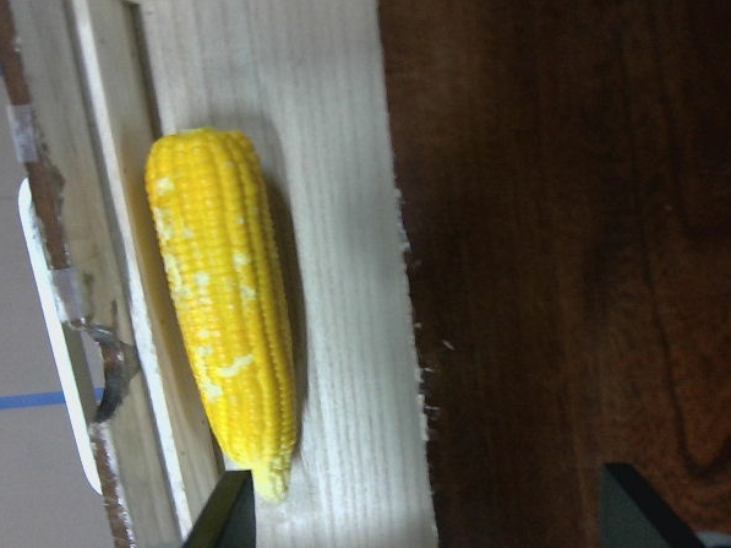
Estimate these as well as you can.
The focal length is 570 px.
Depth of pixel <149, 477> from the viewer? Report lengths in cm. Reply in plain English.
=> Somewhere near 26.2 cm.
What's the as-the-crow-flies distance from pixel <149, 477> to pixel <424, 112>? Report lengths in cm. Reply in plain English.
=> ~20.5 cm
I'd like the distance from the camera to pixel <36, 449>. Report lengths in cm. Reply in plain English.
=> Somewhere near 44.4 cm.
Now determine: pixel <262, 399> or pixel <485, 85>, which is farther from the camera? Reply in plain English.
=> Pixel <262, 399> is deeper.
